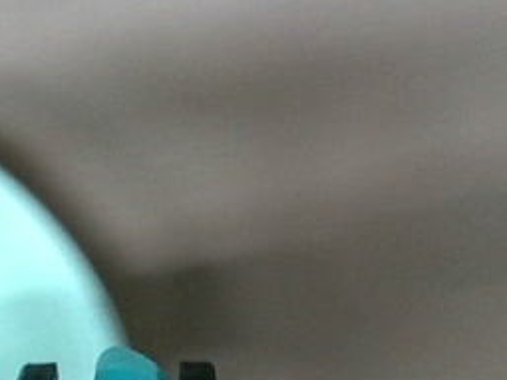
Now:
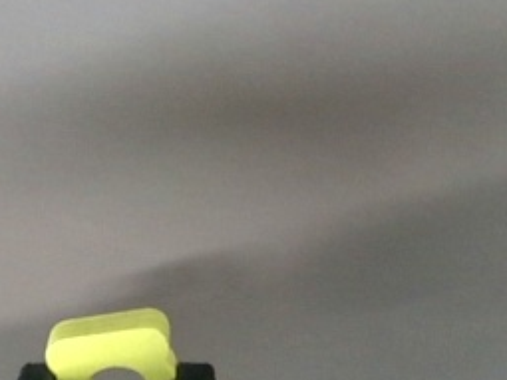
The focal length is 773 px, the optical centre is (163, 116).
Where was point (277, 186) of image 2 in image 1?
out of view
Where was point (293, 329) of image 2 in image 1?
out of view
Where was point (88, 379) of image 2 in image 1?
moved
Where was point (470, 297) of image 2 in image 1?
out of view
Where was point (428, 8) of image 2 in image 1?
out of view
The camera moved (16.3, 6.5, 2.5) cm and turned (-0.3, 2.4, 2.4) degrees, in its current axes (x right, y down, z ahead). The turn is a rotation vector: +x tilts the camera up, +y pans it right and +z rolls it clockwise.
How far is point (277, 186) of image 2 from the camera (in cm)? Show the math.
Match in image 1: out of view, so can't triangulate
Depth ≈ 20.1 cm
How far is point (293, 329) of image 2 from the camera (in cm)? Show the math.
Match in image 1: out of view, so can't triangulate
Depth ≈ 20.8 cm
